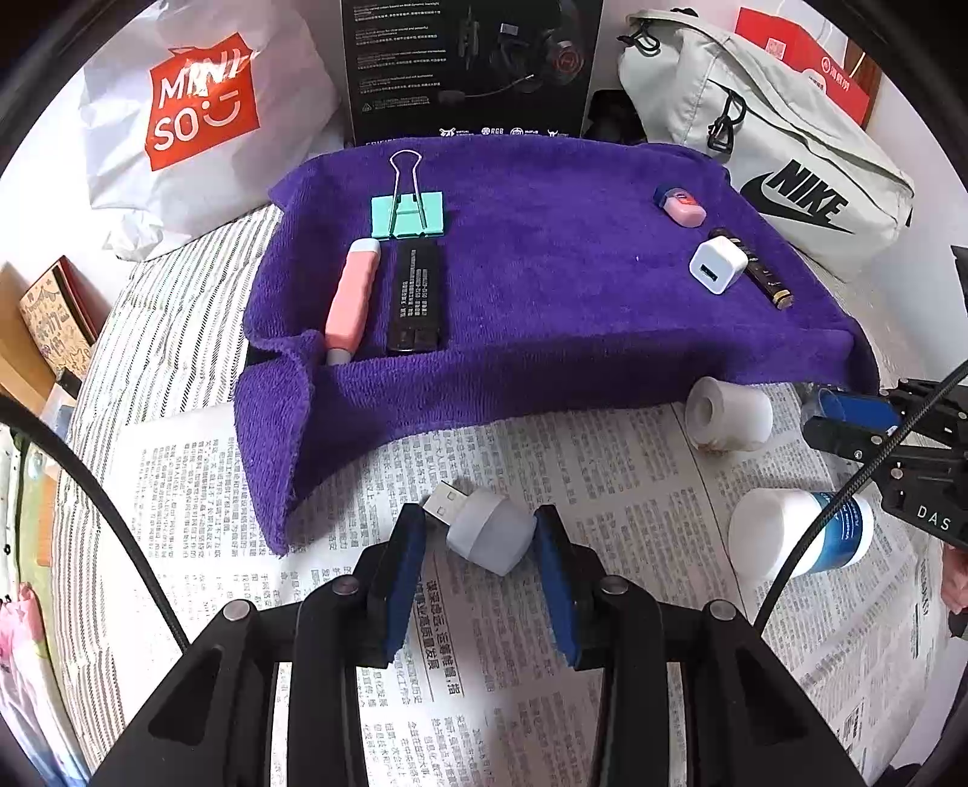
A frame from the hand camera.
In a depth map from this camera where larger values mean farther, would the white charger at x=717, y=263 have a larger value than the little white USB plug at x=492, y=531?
Yes

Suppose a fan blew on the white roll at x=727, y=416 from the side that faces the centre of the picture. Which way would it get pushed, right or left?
Right

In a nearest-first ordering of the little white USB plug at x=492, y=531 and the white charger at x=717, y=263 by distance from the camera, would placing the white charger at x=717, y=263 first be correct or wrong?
Wrong

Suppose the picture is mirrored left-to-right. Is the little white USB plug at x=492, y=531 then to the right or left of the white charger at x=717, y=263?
Right

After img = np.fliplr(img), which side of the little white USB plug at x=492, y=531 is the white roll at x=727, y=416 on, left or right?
Left

